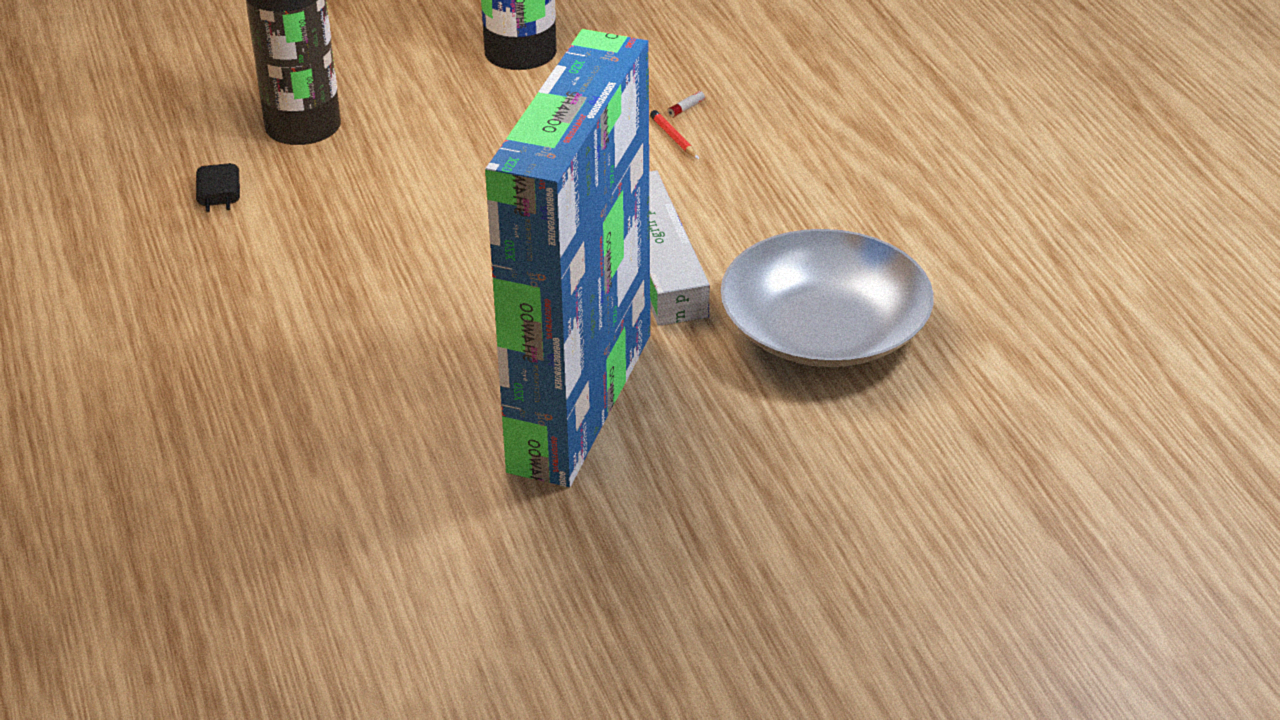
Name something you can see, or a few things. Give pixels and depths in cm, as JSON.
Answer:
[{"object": "charger", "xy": [217, 185], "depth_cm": 193.1}, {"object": "pencil", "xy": [673, 133], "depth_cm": 201.0}]

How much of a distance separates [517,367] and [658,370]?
0.207 meters

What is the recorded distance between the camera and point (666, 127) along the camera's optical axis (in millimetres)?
2019

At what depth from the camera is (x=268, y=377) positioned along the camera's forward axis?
1744mm

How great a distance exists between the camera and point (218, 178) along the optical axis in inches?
76.39

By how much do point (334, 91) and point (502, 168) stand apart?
1.969 feet

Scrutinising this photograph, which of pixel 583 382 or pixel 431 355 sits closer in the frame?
pixel 583 382

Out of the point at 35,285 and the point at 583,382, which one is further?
the point at 35,285

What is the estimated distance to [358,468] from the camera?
1.656 metres

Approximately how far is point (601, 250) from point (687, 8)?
0.696 metres

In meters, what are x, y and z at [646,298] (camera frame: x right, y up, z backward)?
(0.006, 0.052, -1.744)

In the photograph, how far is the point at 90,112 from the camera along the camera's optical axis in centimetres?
206.3

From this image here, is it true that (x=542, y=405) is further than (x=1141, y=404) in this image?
No

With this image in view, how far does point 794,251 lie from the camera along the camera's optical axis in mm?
1832

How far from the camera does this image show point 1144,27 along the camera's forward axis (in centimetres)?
217.2

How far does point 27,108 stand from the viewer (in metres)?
2.069

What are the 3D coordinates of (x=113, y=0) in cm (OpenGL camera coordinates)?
(-57.5, 39.3, -223.3)

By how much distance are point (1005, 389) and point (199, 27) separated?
3.226 feet
